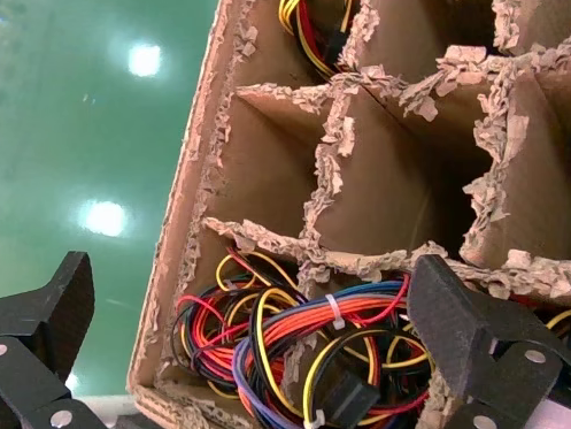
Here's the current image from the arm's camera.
In this image, is pixel x=361, y=246 over 200mm away from the camera?
yes
Compare the depth of pixel x=496, y=309 and pixel x=403, y=370. Which is farther?
pixel x=403, y=370
Guess how far pixel x=60, y=408 is from the lens. Give it in millimetres.
83mm
Which is more close to camera, pixel x=56, y=306 or pixel x=555, y=308?
pixel x=56, y=306
Please estimate how far pixel x=403, y=370 lies from pixel x=496, y=309. Give it in millimetres.
93mm
Estimate how far from the lens pixel x=200, y=130 is. Give it in millimetres.
299mm
